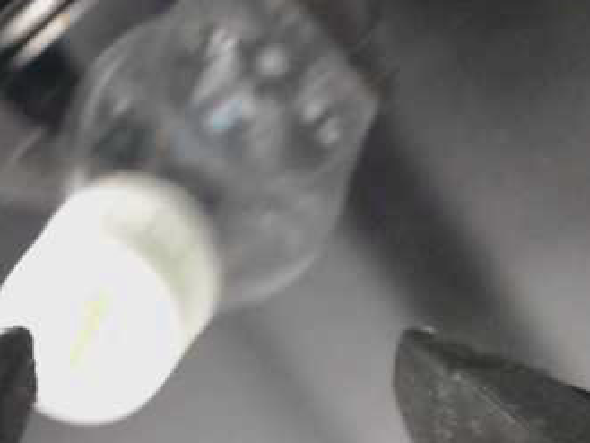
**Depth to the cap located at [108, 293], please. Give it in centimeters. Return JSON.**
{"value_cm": 19}

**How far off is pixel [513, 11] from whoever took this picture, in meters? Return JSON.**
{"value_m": 0.37}

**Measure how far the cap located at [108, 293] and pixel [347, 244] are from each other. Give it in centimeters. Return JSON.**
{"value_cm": 22}

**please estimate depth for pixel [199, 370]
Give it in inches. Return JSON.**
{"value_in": 17}

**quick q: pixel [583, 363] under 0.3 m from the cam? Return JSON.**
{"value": false}

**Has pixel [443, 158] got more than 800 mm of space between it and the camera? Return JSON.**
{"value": false}

